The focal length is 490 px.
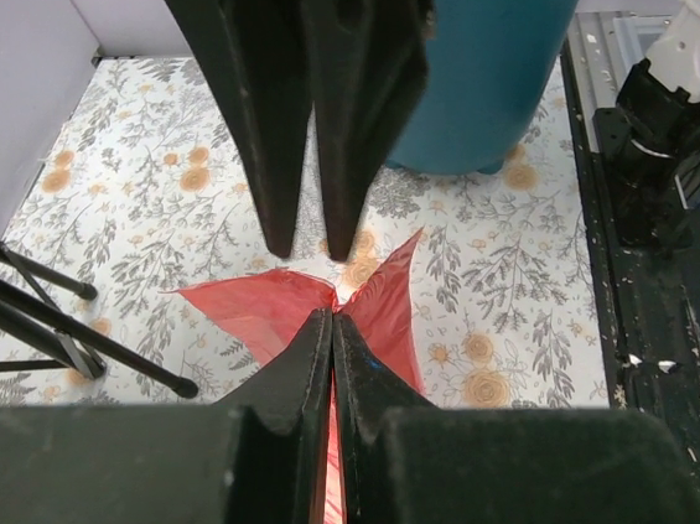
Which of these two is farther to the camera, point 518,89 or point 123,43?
point 123,43

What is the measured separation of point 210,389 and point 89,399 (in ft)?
0.420

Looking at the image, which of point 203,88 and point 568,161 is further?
point 203,88

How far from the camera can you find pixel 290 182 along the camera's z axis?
176 millimetres

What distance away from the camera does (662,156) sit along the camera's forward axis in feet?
1.623

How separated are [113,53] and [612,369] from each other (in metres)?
0.872

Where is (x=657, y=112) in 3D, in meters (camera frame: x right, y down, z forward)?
(0.282, -0.138, 0.450)

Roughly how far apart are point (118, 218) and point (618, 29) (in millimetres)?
729

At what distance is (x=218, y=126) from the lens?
2.195 feet

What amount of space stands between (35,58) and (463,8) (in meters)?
0.626

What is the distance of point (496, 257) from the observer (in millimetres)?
525

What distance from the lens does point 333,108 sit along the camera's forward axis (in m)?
0.140

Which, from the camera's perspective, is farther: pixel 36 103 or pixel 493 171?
pixel 36 103

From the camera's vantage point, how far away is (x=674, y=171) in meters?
0.517

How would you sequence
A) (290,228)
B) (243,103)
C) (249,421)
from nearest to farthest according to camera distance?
1. (249,421)
2. (243,103)
3. (290,228)

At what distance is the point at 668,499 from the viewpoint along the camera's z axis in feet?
0.100

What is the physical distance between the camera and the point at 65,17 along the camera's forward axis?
72.8 cm

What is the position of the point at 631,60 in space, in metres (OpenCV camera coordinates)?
(0.377, -0.271, 0.655)

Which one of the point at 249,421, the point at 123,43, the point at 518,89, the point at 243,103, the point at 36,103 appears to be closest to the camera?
the point at 249,421

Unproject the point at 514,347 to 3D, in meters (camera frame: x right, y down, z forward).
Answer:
(0.159, 0.083, 0.473)

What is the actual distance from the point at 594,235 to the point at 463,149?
17.3cm

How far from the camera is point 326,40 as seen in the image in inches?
5.13

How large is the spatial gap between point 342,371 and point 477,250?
1.501 ft
